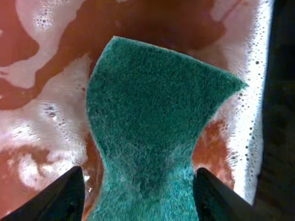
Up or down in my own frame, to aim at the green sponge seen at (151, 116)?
Up.

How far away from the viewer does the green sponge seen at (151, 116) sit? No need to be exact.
~4 inches.

